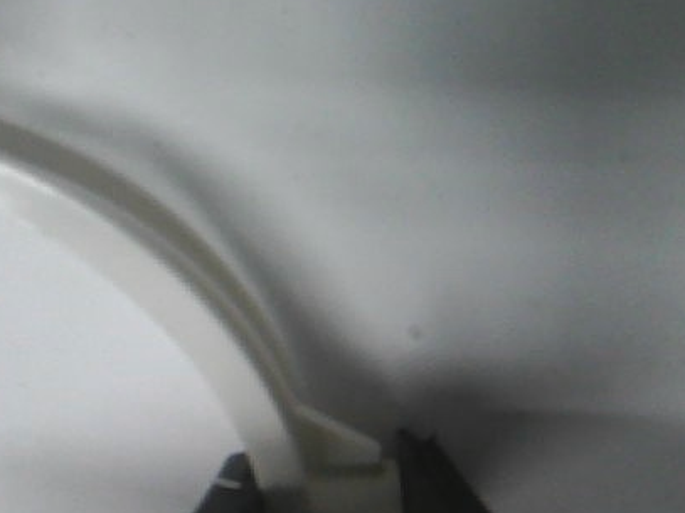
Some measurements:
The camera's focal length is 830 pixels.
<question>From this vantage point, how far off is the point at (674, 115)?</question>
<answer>I'd estimate 0.106 meters.</answer>
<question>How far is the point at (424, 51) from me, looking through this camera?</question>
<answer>The camera is 0.109 meters from the point at (424, 51).</answer>
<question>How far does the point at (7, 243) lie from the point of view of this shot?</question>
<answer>0.122 meters or so.</answer>
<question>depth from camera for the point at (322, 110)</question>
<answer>It's roughly 0.112 meters from the lens.</answer>
